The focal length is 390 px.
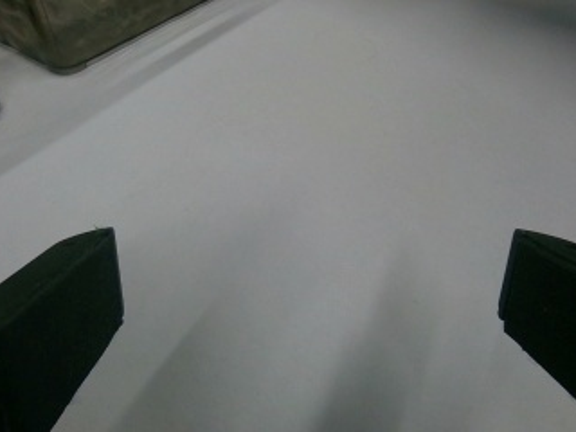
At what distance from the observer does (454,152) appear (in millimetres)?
196

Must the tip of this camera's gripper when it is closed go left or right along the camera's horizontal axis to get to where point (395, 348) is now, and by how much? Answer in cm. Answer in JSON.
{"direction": "right", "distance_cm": 2.9}

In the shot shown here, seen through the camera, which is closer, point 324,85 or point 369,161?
point 369,161

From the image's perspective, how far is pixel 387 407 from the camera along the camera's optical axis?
11.7cm

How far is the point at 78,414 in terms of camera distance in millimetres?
103

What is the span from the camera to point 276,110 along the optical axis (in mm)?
196

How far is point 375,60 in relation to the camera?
0.239m

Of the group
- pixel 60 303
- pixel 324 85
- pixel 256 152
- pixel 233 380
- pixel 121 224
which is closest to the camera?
pixel 60 303

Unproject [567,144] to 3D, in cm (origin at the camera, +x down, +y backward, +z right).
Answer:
(-3.8, -21.3, 15.0)

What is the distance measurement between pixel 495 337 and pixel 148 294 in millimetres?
119

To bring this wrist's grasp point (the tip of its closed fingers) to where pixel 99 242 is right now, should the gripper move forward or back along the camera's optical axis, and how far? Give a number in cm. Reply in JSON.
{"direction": "back", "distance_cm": 3.5}

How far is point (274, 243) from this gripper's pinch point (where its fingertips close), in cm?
3.5

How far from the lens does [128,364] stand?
11.3 cm

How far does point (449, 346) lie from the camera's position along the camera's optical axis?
5.20 inches

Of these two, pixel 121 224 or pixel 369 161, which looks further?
pixel 369 161

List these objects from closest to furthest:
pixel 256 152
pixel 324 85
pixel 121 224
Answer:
pixel 121 224 → pixel 256 152 → pixel 324 85

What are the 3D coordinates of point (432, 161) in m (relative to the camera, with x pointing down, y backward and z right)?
(-0.026, -0.189, 0.069)

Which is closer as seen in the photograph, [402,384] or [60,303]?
[60,303]

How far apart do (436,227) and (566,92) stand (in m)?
0.162

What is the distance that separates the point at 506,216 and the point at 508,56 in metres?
0.151

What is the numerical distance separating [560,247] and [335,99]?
0.497 ft

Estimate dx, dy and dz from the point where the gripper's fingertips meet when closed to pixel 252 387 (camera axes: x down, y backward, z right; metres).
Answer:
(0.043, -0.001, -0.016)

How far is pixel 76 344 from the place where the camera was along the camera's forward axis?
0.070m

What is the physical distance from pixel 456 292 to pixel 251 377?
0.267ft

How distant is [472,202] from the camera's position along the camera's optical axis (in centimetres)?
17.6

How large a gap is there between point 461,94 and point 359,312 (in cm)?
16.0

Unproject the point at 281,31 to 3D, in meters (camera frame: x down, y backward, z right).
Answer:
(-0.116, -0.245, -0.004)
